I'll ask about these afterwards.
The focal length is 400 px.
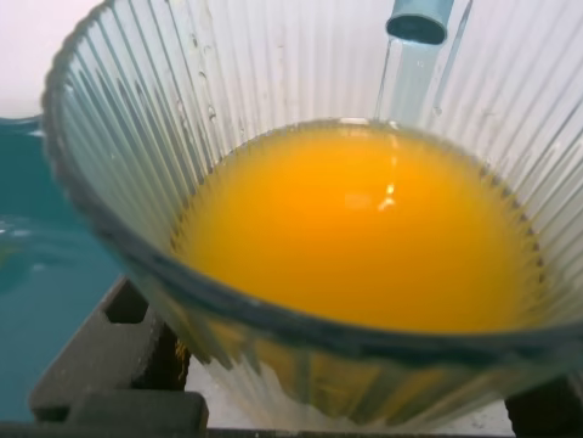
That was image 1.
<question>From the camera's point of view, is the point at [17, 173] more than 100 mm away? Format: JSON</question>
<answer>{"estimate": true}</answer>
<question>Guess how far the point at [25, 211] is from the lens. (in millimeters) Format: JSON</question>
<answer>{"estimate_mm": 283}</answer>
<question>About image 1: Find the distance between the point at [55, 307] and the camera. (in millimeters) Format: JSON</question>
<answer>{"estimate_mm": 260}</answer>
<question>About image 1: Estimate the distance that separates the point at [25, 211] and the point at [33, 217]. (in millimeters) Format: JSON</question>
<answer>{"estimate_mm": 7}</answer>
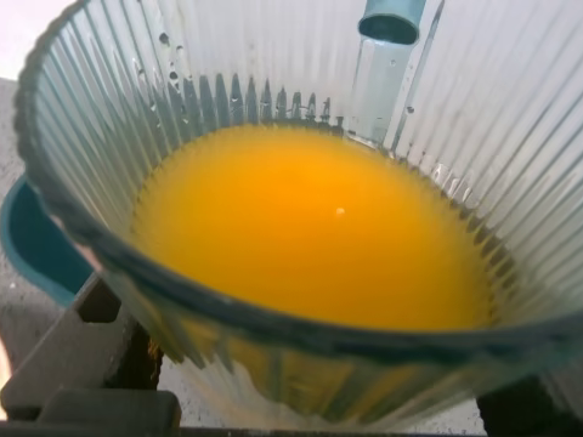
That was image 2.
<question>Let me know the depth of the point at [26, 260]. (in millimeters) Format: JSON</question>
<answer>{"estimate_mm": 200}</answer>
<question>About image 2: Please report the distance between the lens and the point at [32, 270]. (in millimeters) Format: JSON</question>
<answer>{"estimate_mm": 196}</answer>
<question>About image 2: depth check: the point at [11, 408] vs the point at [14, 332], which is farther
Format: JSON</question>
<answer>{"estimate": "point at [14, 332]"}</answer>
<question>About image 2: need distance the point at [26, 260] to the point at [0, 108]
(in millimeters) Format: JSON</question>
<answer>{"estimate_mm": 281}</answer>
